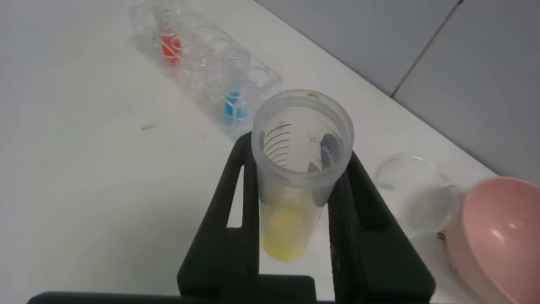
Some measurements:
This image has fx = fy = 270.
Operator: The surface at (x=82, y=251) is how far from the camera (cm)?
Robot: Estimated at 29.1 centimeters.
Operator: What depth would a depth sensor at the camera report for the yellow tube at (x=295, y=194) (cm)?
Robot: Close to 9.9 centimeters.
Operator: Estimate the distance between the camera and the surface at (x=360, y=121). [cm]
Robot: Looks like 43.2 centimeters.
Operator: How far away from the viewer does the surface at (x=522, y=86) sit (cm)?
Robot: The camera is 32.7 centimeters from the surface at (x=522, y=86).
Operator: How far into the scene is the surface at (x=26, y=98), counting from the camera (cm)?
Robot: Roughly 39.2 centimeters.
